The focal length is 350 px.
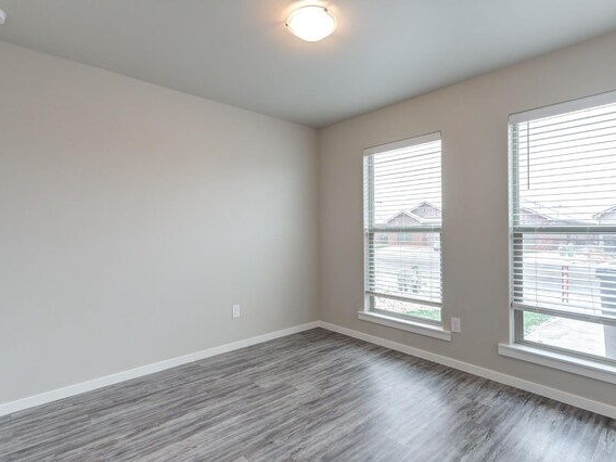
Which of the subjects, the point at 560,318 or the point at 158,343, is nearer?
the point at 560,318

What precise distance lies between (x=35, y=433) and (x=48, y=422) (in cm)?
11

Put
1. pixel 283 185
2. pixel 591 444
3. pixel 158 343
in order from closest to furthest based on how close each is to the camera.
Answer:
pixel 591 444, pixel 158 343, pixel 283 185

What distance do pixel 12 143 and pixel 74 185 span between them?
1.46ft

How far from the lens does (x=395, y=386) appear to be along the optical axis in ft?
9.02

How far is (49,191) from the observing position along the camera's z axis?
2.61 meters

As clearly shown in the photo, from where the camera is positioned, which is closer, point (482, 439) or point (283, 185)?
point (482, 439)

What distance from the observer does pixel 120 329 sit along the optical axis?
2.94m

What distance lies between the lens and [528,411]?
2.33 meters

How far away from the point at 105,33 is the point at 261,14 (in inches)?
42.4

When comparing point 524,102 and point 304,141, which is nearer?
point 524,102

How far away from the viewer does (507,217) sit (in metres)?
2.75

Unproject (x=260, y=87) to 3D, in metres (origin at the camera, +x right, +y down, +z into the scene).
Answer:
(-0.43, -1.31, 3.16)

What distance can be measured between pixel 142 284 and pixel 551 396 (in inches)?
132

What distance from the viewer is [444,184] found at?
125 inches

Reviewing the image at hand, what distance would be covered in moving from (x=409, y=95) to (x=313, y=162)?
1.49 m

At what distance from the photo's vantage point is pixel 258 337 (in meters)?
3.86

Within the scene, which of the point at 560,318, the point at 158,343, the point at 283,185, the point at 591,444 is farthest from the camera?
the point at 283,185

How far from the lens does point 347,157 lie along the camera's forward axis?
4.11m

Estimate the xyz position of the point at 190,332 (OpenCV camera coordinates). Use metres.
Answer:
(-1.12, 0.97, 3.35)

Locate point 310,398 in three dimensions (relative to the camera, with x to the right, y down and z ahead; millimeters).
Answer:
(22, 1250, 2588)

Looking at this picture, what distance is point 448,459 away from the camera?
1.88m

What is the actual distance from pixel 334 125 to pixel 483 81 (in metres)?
1.79
